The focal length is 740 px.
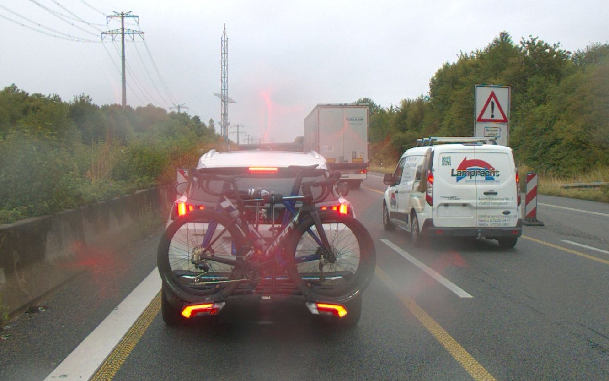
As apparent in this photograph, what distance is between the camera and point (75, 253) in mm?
9375

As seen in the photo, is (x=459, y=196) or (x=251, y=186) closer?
(x=251, y=186)

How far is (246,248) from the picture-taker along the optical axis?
18.9 ft

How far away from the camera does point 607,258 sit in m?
11.7

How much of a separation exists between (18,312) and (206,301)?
2462mm

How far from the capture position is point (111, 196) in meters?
11.9

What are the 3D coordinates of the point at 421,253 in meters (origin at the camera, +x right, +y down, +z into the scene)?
(1.92, 0.97, 12.23)

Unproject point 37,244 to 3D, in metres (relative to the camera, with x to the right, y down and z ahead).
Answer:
(-2.95, 0.57, 8.10)

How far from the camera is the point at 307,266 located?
20.0 feet

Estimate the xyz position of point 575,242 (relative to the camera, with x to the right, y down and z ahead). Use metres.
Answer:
(5.04, 0.92, 13.94)

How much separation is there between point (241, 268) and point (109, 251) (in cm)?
472

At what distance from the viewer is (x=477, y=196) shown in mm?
12213

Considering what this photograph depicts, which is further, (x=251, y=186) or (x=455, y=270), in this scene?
(x=455, y=270)

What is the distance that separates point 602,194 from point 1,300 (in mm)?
25872

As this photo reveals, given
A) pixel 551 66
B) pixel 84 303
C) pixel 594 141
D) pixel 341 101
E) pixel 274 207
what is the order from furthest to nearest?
pixel 551 66
pixel 594 141
pixel 341 101
pixel 84 303
pixel 274 207

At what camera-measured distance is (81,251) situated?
387 inches

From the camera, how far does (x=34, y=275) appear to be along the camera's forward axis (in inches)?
305

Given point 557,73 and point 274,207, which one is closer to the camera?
point 274,207

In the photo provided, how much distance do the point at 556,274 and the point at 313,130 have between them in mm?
30403

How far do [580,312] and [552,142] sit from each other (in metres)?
38.6

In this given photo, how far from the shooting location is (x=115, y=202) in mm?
12297

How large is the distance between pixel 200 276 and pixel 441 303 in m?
3.04

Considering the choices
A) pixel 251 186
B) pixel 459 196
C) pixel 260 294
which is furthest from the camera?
pixel 459 196
